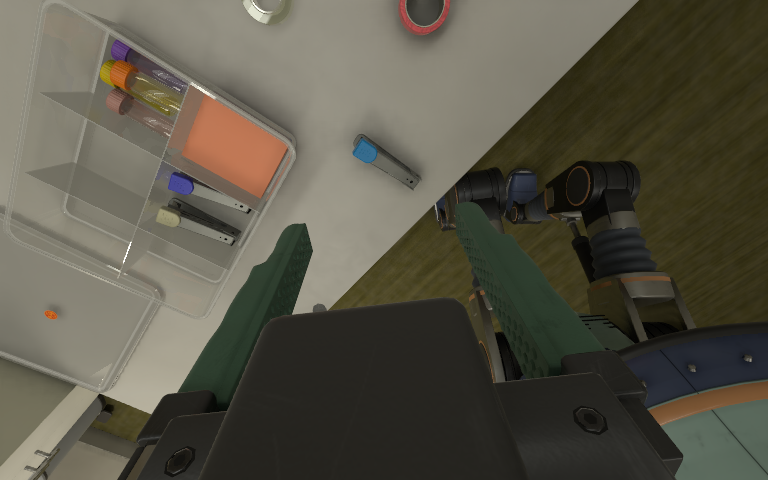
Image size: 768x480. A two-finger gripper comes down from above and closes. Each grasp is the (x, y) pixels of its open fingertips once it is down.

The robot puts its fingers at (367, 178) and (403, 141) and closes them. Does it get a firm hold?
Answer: Yes

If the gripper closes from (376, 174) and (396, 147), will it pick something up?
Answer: Yes

